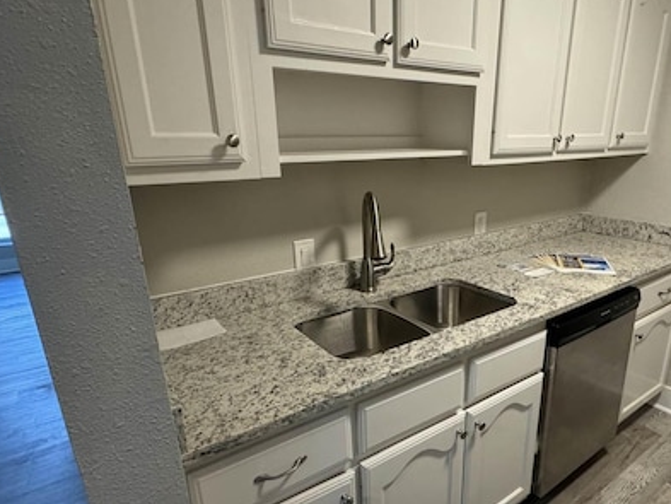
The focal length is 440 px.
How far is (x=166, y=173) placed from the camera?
106 centimetres

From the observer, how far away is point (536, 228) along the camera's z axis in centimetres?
221

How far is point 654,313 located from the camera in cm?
187

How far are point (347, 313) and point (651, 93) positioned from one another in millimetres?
1814

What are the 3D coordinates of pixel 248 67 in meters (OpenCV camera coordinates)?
(-0.19, -0.42, 1.09)

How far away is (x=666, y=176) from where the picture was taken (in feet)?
6.71

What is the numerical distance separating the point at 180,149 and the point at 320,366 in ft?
1.95

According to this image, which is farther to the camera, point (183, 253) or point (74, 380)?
point (183, 253)

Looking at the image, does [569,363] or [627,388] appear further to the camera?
[627,388]

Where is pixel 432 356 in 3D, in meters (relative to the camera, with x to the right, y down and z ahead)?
(0.26, 0.27, 1.09)

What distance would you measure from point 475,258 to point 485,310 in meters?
0.45

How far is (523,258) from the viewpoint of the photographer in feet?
6.39

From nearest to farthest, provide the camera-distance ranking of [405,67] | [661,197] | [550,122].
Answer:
1. [405,67]
2. [550,122]
3. [661,197]

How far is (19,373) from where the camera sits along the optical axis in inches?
122

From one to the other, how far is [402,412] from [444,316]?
663 mm

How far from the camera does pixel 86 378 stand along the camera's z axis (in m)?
0.63

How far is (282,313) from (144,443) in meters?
0.79

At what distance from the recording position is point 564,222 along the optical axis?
2.33 m

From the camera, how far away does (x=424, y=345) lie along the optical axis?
1148mm

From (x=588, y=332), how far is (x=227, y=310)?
1.26 m

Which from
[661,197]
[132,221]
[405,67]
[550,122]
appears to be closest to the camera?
[132,221]

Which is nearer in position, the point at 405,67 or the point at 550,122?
the point at 405,67

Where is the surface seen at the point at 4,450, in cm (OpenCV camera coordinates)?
(-158, 97, 227)
